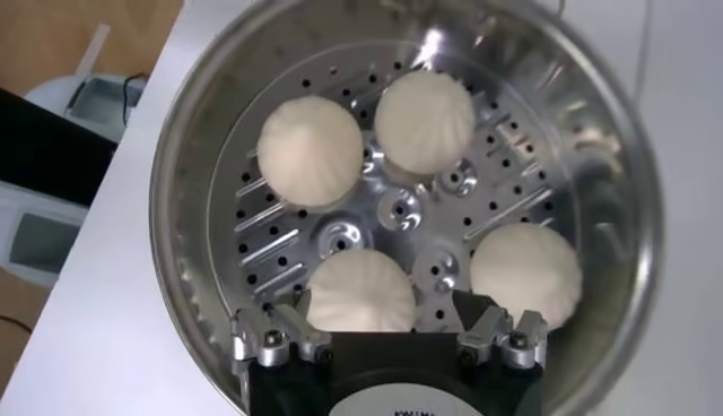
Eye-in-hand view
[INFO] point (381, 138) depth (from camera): 27.6 cm.
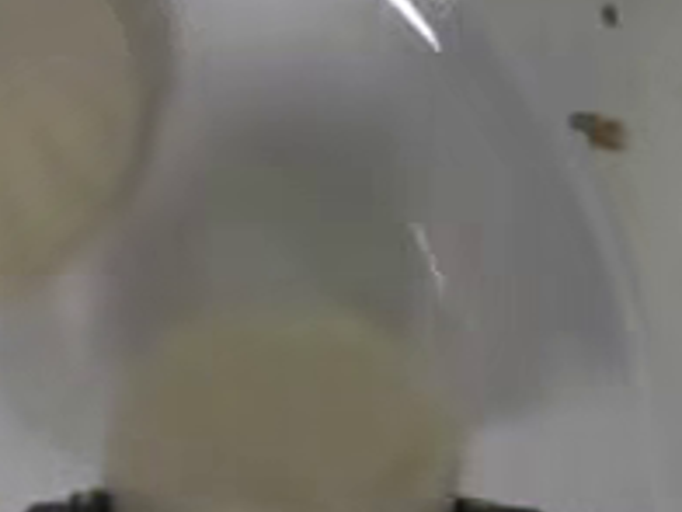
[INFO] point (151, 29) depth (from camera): 24.7 cm.
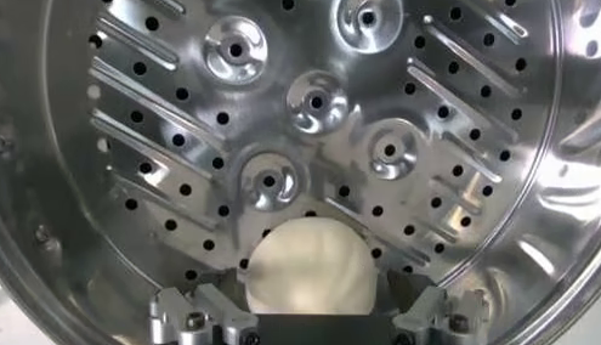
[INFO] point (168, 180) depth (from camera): 22.4 cm.
